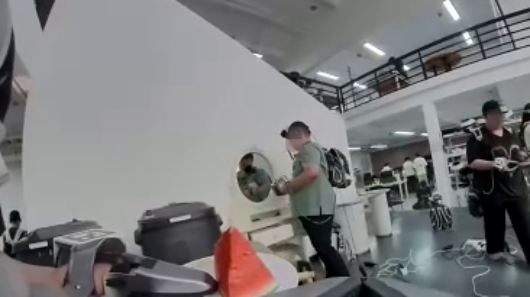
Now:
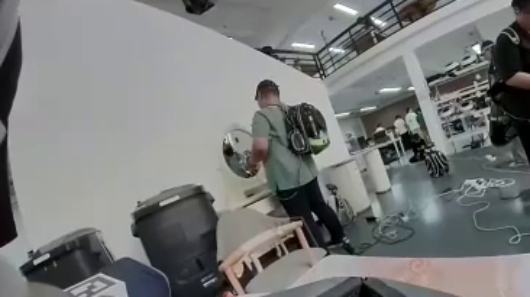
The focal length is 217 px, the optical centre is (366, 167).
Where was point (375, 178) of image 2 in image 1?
[378, 222]
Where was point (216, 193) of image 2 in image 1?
[224, 215]
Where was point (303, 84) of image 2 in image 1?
[324, 118]
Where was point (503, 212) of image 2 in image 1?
[501, 280]
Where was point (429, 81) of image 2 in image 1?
[444, 134]
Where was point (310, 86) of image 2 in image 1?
[330, 119]
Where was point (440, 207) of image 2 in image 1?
[440, 265]
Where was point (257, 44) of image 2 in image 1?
[284, 68]
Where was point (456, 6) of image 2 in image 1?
[481, 66]
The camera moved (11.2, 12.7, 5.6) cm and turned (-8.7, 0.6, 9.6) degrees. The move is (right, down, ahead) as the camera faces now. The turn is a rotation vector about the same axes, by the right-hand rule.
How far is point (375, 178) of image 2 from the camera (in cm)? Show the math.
Match in image 1: (378, 222)
Lens distortion: small
With the camera's turn undone = (378, 222) rotated by (8.7, -0.6, -9.6) degrees = (382, 186)
Disparity in y = 186 - 178 = 8 px, too small to triangulate
Depth ≈ 335.9 cm
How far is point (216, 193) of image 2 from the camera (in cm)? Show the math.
Match in image 1: (224, 215)
Lens distortion: too large to triangulate
Depth ≈ 192.3 cm
